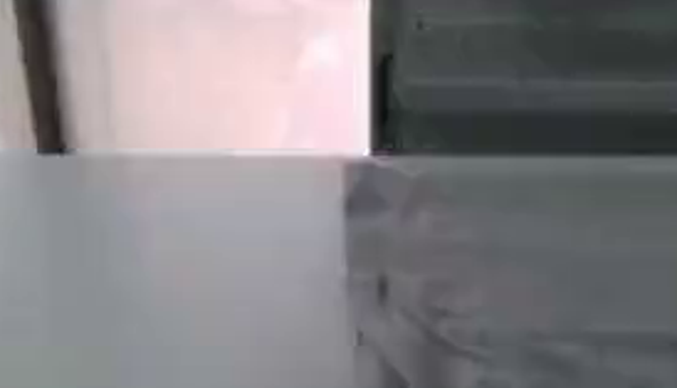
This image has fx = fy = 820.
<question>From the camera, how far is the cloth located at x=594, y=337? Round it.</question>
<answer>31 cm</answer>
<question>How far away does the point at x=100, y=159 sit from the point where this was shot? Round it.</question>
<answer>57 cm</answer>
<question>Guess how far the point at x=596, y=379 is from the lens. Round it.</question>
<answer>28 cm</answer>
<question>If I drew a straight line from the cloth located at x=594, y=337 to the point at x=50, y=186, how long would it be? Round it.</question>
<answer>35 cm</answer>
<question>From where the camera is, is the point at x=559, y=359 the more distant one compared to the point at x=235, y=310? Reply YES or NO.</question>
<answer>NO</answer>
